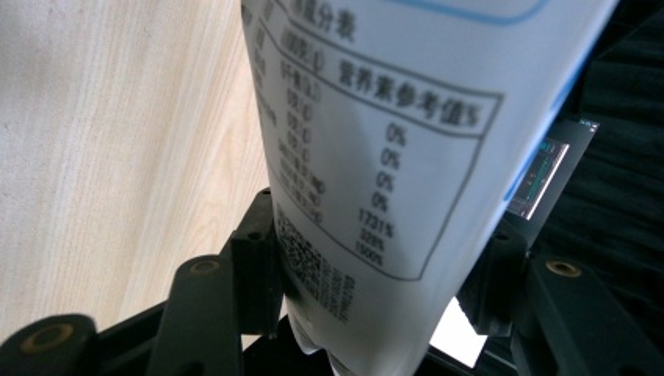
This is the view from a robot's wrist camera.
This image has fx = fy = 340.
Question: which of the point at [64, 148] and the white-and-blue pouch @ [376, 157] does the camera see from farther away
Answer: The point at [64, 148].

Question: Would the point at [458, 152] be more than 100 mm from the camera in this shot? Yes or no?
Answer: No.

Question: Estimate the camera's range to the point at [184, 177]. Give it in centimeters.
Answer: Approx. 21.9 cm.

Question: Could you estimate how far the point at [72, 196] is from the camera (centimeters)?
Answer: Approx. 16.1 cm.

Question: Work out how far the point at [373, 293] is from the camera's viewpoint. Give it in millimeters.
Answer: Approx. 65 mm.

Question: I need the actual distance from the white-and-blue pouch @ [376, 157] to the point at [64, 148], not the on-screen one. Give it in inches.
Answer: Approx. 6.3 in.

